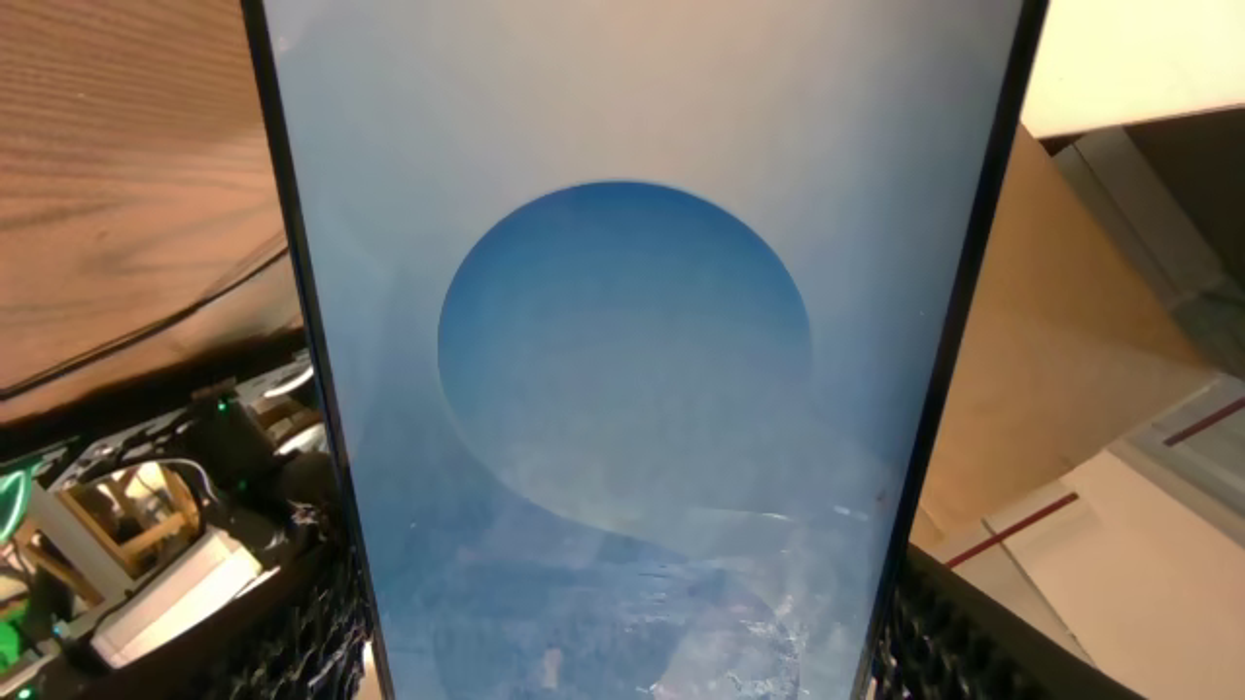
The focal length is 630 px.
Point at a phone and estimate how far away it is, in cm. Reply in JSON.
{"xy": [637, 201], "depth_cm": 7.3}
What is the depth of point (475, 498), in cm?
8.6
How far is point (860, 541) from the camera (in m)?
0.087
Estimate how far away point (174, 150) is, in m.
0.260
